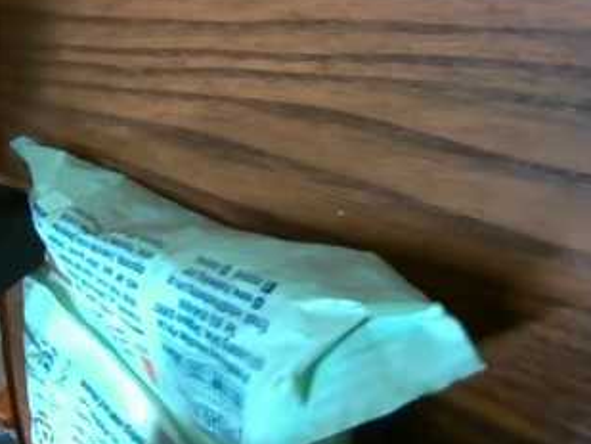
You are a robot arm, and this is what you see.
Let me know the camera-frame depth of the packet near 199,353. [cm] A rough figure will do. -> About 8 cm.
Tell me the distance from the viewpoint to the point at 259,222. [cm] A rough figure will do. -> About 11 cm.
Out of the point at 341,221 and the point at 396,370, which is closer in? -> The point at 396,370.
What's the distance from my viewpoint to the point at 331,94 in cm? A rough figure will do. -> About 10 cm.
